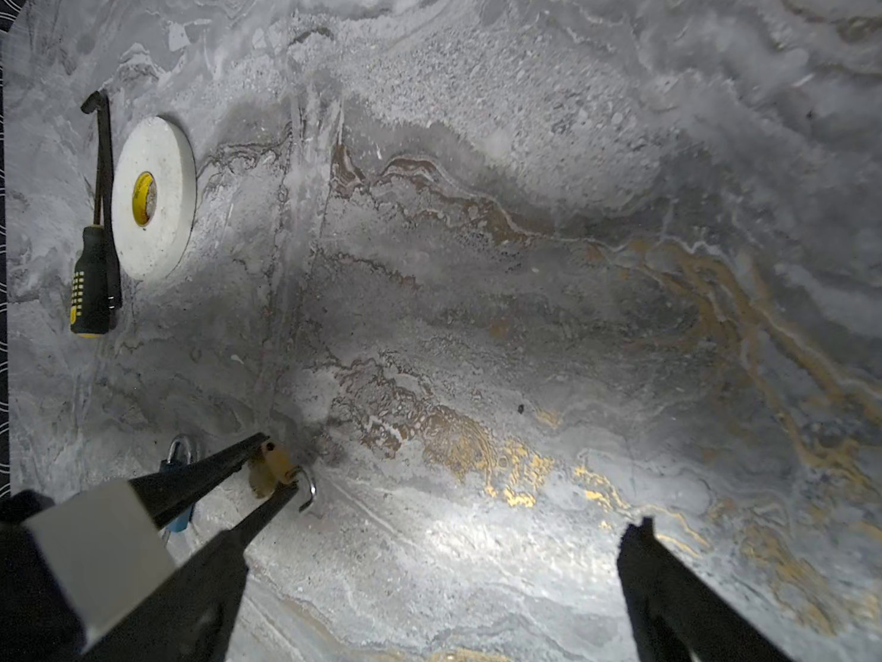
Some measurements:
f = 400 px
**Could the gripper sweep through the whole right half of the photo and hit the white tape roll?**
No

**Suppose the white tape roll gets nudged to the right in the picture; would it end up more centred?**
Yes

